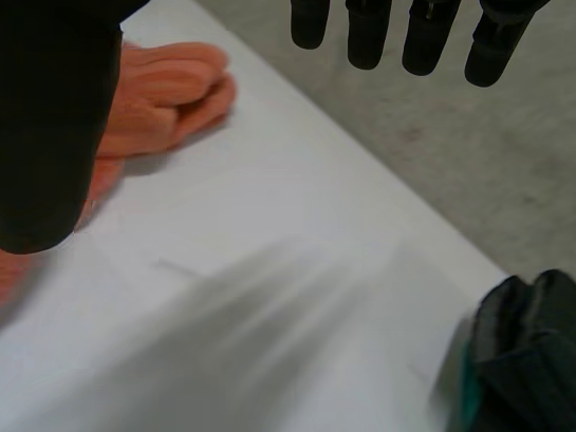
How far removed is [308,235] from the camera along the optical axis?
0.410 m

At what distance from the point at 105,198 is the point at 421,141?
529 mm

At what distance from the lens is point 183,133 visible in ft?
1.309

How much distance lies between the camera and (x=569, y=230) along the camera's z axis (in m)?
0.601

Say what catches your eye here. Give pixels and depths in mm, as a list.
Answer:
- dark garment (546, 384): 227 mm

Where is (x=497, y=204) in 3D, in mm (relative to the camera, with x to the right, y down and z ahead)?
(326, -18, 643)

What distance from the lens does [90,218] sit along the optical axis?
10.96 inches

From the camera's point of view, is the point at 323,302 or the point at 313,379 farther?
the point at 323,302

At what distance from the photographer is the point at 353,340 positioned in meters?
0.331

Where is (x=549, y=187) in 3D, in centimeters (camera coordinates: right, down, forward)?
(38.2, -4.2, 60.2)

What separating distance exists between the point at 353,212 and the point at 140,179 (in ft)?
0.863

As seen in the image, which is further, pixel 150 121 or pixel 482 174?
pixel 482 174

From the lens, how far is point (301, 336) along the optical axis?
0.995ft

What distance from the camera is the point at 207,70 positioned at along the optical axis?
1.360ft

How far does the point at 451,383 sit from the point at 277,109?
435mm

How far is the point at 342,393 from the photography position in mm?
285

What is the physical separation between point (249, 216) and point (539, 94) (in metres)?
0.472

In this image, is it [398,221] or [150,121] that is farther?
[398,221]
